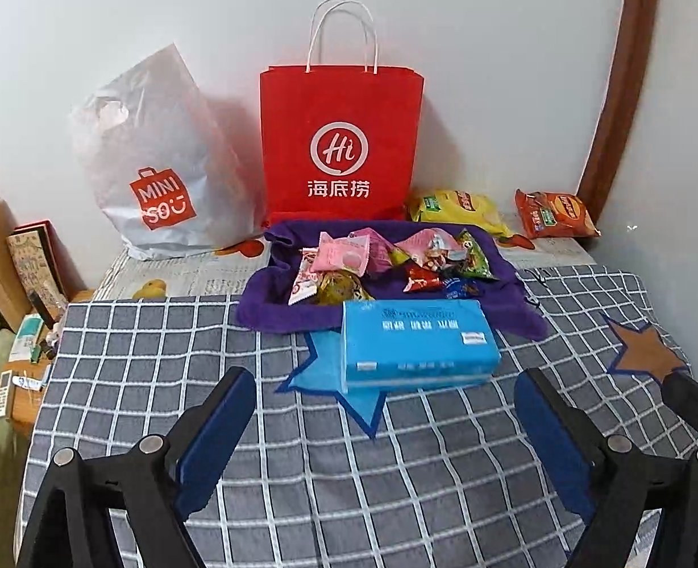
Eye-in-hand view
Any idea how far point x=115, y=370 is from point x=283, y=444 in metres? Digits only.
0.230
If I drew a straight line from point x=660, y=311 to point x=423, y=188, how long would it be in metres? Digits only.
0.552
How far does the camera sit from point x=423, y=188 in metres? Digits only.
0.646
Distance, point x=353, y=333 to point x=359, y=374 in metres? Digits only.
0.041
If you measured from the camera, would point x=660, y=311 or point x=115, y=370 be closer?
point x=115, y=370
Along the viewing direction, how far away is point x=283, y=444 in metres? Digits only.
0.302
